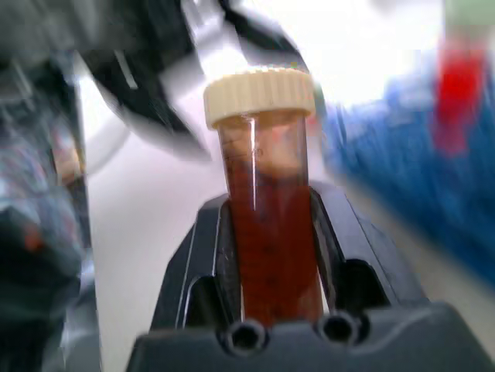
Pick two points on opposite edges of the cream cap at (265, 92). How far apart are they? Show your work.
Real size ≈ 3.1 cm
Edges: (204, 102), (312, 86)
Size in the image = √((312 - 204)² + (102 - 86)²) = 109 px
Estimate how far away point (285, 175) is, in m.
0.080
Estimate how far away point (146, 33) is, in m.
0.147
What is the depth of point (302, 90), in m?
0.082
